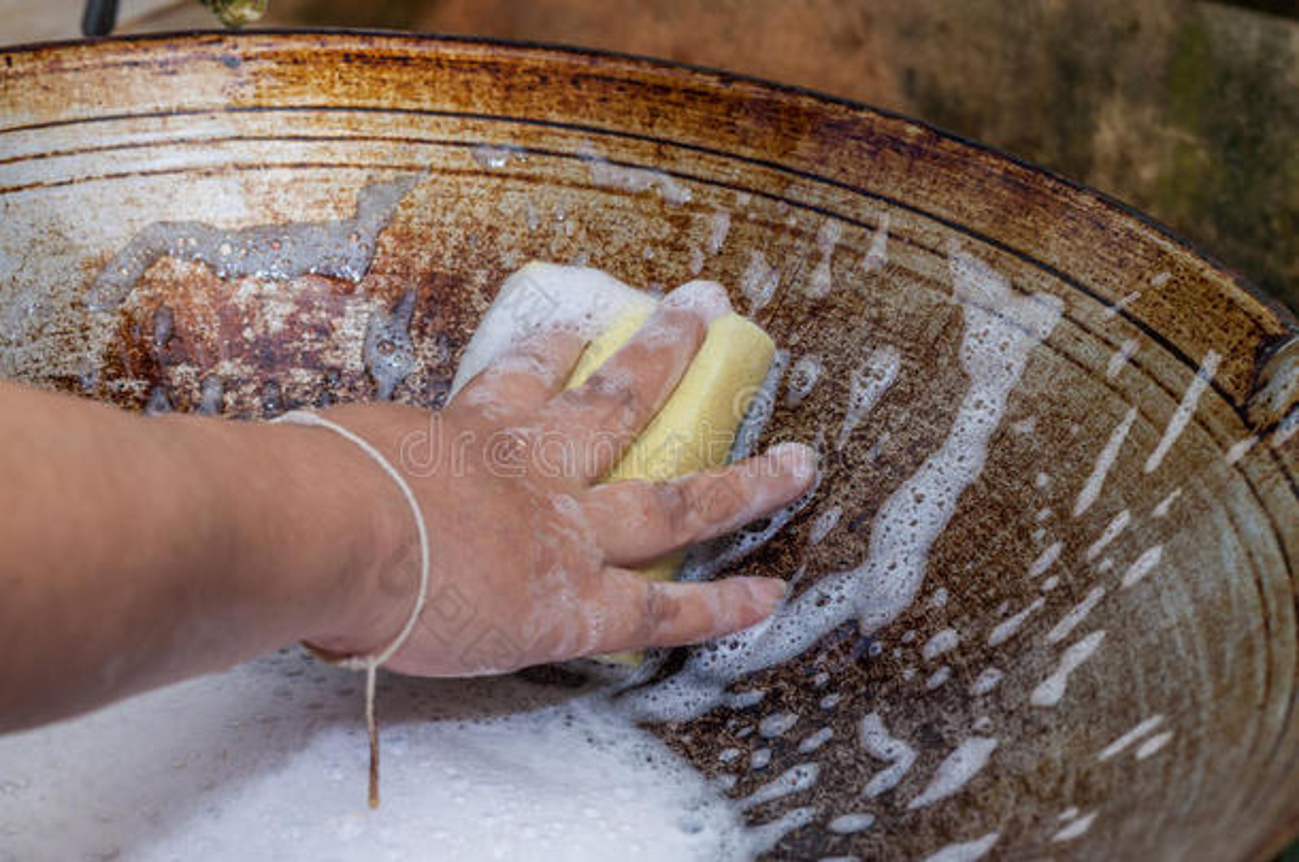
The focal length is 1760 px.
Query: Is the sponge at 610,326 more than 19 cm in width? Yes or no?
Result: No.
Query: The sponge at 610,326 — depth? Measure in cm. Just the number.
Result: 55.6
